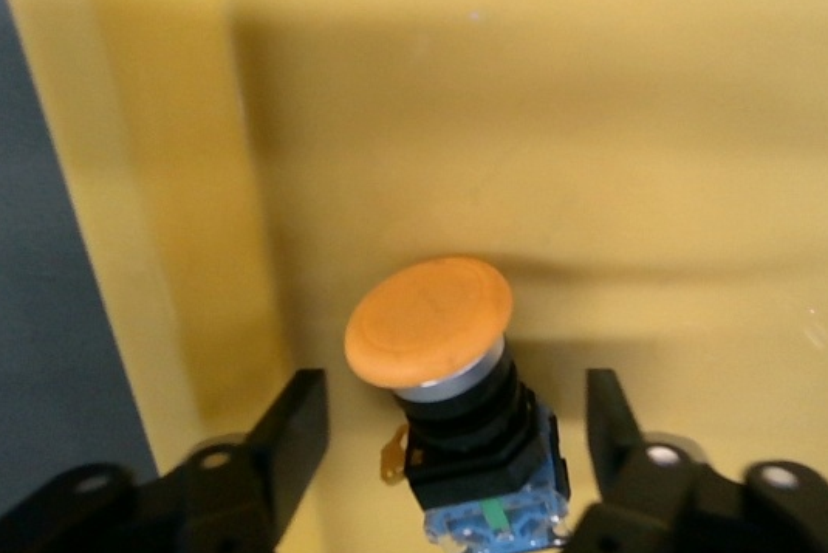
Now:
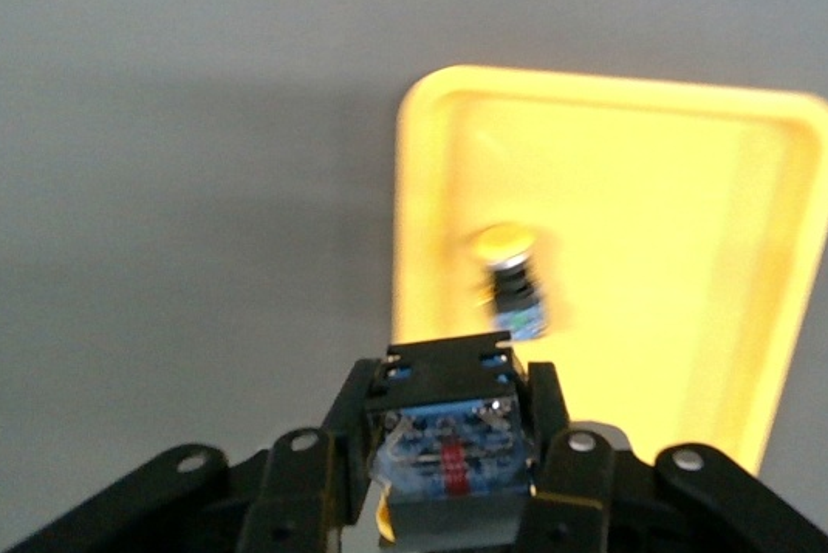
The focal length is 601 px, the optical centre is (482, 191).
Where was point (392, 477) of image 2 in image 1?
moved
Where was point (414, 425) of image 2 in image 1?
moved
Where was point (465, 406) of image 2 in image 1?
moved
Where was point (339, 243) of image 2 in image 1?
[32, 336]
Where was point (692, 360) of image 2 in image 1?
out of view
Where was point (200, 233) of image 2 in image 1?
out of view
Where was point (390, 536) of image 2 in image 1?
moved
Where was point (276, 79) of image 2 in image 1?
out of view
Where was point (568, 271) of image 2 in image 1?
[618, 354]
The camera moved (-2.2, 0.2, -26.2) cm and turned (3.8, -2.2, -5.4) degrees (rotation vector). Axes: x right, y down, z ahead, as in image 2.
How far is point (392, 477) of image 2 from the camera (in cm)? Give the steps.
In image 1: it moved, so can't triangulate
Depth by eye ≈ 12.9 cm
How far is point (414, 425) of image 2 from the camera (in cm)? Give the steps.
In image 1: it moved, so can't triangulate
Depth by eye ≈ 12.8 cm
